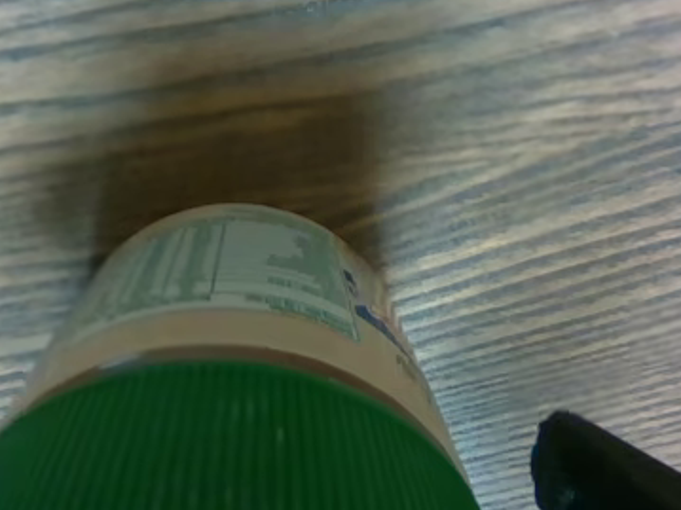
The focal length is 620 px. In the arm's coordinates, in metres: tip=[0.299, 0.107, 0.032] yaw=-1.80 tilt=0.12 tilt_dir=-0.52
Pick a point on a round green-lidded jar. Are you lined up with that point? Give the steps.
Round green-lidded jar: pixel (224, 429)
Spot straight below the gripper: (254, 319)
Offset right in the picture ~ -0.004 m
Offset up in the picture ~ 0.024 m (as if seen from straight overhead; perspective puts the point's pixel below the landing spot)
Picture right, in the arm's axes = (cos(yaw), sin(yaw)) = (cos(-1.80), sin(-1.80)) = (-0.227, -0.974)
Picture up, in the arm's axes = (-sin(yaw), cos(yaw)) = (0.974, -0.227)
Move = offset right * picture right + offset up * picture up = -0.004 * (-0.227, -0.974) + 0.024 * (0.974, -0.227) = (0.024, -0.002) m
Goal = tip + move = (0.299, 0.107) + (0.024, -0.002) = (0.323, 0.105) m
Distance to move = sqrt(0.024**2 + (-0.002)**2) = 0.024 m
Lined up (within 0.02 m)? 0.024 >= 0.02, so no
